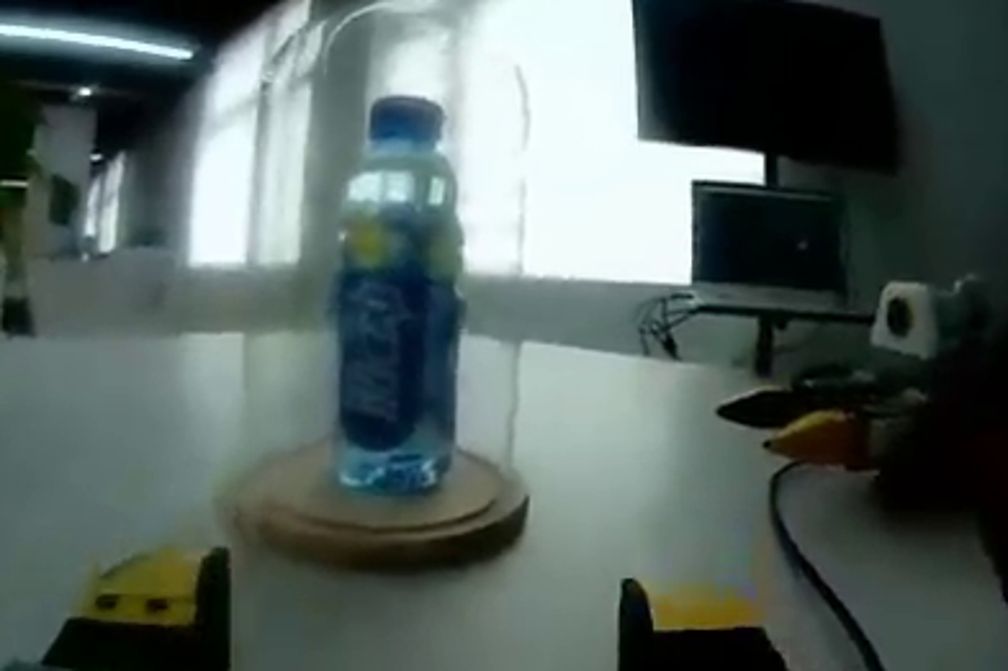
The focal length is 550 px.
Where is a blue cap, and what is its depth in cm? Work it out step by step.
Location: (412, 119)
Endpoints: (371, 117), (443, 121)
Size in the image = √((443 - 371)² + (121 - 117)²) = 72 px
Actual size ≈ 3.8 cm
Depth = focal length · actual size / size in the image = 550 · 3.8 / 72 = 29.0 cm
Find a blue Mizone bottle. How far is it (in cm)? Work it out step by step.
Location: (402, 230)
Endpoints: (335, 295), (459, 295)
Size in the image = 459 - 335 = 124 px
Actual size ≈ 6.3 cm
Depth = focal length · actual size / size in the image = 550 · 6.3 / 124 = 27.9 cm
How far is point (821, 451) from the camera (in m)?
0.238
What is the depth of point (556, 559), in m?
0.238
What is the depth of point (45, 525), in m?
0.207
